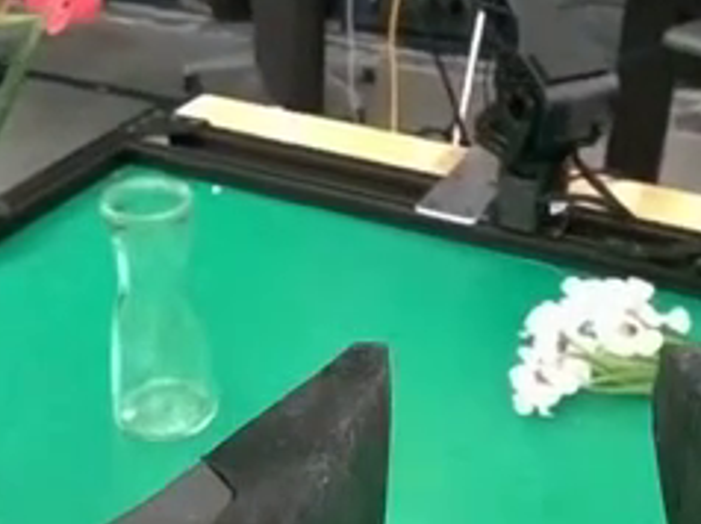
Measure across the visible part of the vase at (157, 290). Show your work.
Real span ~ 15.2 cm
Edge pixels: (151, 176), (167, 441)
Span in pixels = sqrt((167 - 151)**2 + (441 - 176)**2) = 265 px
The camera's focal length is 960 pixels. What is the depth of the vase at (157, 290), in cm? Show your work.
Depth = focal length * real span / span in pixels = 960 * 15.2 / 265 = 55.1 cm
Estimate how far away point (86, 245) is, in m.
0.727
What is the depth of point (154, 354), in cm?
52.4
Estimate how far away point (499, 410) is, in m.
0.578
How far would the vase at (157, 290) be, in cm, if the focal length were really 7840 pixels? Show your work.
Depth = focal length * real span / span in pixels = 7840 * 15.2 / 265 = 449.7 cm
